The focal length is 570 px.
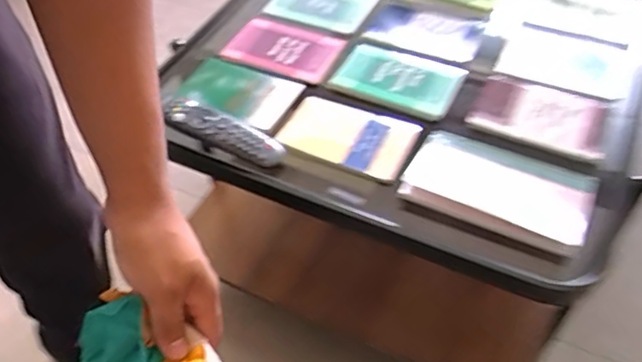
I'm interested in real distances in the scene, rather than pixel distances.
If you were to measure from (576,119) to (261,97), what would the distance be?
0.376m

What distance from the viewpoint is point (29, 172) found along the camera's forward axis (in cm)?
51.0

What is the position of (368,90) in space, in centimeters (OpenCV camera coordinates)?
(5.9, -11.2, 70.8)

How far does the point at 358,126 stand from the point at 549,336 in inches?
19.31

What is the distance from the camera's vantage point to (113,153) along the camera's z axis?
383 millimetres

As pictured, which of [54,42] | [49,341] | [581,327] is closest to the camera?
[54,42]

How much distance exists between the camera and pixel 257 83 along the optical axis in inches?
28.21

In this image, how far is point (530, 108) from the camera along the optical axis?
678 mm

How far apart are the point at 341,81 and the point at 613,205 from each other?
13.57 inches

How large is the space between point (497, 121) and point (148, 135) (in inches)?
16.98

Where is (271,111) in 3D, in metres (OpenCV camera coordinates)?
(-0.066, -0.091, 0.741)

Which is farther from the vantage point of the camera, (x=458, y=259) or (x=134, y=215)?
(x=458, y=259)

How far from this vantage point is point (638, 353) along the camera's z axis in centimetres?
91.8

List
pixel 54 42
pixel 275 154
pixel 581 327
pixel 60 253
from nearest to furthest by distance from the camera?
pixel 54 42
pixel 60 253
pixel 275 154
pixel 581 327

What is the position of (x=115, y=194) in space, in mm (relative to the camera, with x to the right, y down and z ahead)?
(-142, 9, 387)

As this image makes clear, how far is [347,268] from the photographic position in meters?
1.072

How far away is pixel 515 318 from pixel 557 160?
0.399m

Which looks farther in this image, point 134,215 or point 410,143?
point 410,143

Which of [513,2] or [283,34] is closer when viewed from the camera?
[283,34]

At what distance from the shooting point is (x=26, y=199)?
1.706 ft

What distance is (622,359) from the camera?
2.995 ft

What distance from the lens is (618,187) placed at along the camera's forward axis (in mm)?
621

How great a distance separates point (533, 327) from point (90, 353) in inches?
28.04
